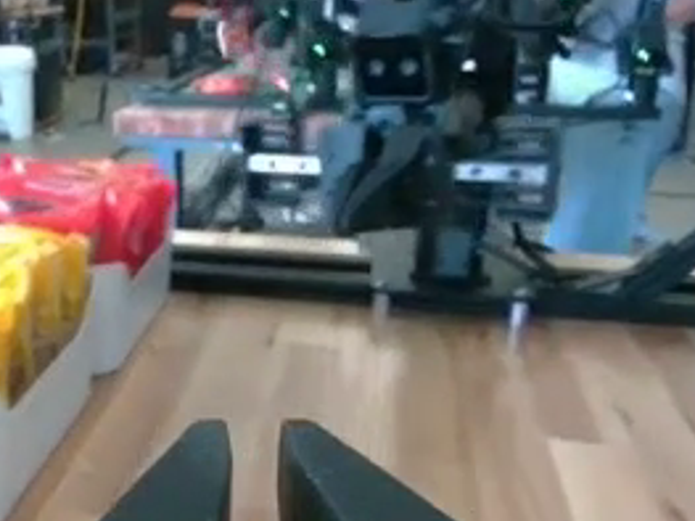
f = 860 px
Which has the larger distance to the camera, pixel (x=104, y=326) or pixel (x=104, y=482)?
pixel (x=104, y=326)
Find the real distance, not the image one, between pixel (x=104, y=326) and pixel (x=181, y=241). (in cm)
29
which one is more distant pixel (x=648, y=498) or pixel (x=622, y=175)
pixel (x=622, y=175)
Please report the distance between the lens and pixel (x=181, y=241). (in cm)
82
